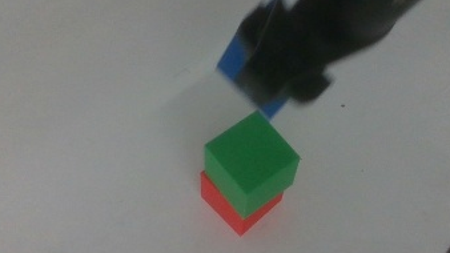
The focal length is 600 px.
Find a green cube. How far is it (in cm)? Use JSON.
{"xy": [250, 157], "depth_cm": 41.5}
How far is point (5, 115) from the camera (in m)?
0.567
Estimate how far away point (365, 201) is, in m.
0.532
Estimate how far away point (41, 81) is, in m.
0.586
